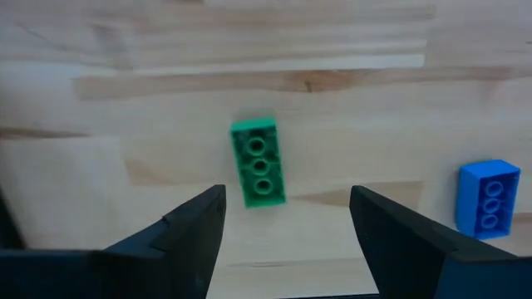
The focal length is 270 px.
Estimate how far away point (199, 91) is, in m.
0.202
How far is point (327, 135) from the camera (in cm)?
21.8
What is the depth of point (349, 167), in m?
0.230
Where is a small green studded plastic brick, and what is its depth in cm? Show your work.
Position in the image: (258, 173)
Endpoints: (236, 165), (280, 159)
Apparent span = √((280 - 236)² + (165 - 159)²) = 44 px
Real span ≈ 3.3 cm
Depth = focal length × real span / apparent span = 270 × 3.3 / 44 = 20.2 cm
